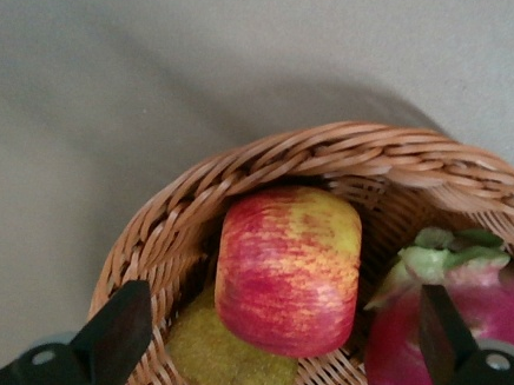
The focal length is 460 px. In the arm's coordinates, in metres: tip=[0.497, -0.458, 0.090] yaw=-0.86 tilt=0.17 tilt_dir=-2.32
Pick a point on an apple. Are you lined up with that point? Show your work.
Apple: at (288, 267)
Spot straight below the gripper: (287, 296)
Offset right in the picture ~ 0.001 m
Offset up in the picture ~ 0.010 m
Picture right, in the arm's axes = (cos(yaw), sin(yaw)) = (cos(-0.86), sin(-0.86)) = (0.652, -0.758)
Picture up, in the arm's axes = (-sin(yaw), cos(yaw)) = (0.758, 0.652)
Move = offset right * picture right + offset up * picture up = 0.001 * (0.652, -0.758) + 0.010 * (0.758, 0.652) = (0.008, 0.006) m
New position = tip + move = (0.497, -0.458) + (0.008, 0.006) = (0.505, -0.452) m
Length of the move = sqrt(0.008**2 + 0.006**2) = 0.010 m
Lined up (within 0.02 m)? 0.010 < 0.02, so yes
